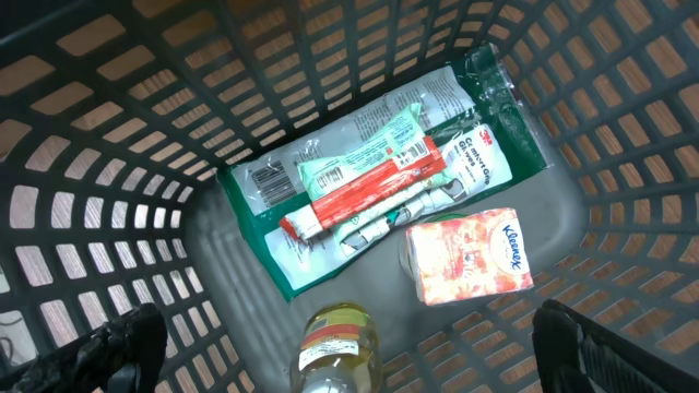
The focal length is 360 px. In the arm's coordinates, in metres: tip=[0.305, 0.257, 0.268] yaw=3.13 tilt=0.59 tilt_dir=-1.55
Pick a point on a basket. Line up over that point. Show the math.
Basket: at (158, 88)
Spot straight below the gripper: (354, 265)
Offset right in the picture ≈ -0.113 m
Offset up in the picture ≈ 0.108 m
Picture right, in the arm's axes = (cos(yaw), sin(yaw)) = (cos(3.13), sin(3.13)) = (-1.000, 0.012)
Picture up, in the arm's axes = (-sin(yaw), cos(yaw)) = (-0.012, -1.000)
Move = offset right · picture right + offset up · picture up = -0.113 · (-1.000, 0.012) + 0.108 · (-0.012, -1.000) = (0.112, -0.109) m
New position = tip + move = (0.305, 0.257) + (0.112, -0.109) = (0.417, 0.148) m
Distance to move = √(0.112² + (-0.109)²) = 0.156 m
Already lined up (within 0.02 m)? 0.156 ≥ 0.02, so no
